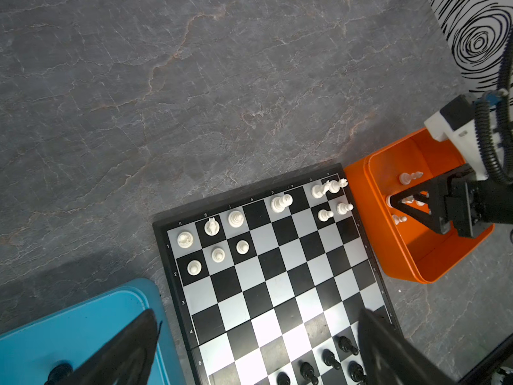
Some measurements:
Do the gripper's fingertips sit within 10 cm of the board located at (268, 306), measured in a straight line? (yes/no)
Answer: No
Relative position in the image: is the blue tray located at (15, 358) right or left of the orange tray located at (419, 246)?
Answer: Left
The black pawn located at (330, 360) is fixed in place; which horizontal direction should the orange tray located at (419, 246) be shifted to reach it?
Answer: Left
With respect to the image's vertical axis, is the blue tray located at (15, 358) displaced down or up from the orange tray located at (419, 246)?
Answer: Down
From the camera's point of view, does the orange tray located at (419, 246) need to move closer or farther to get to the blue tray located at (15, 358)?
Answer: Closer
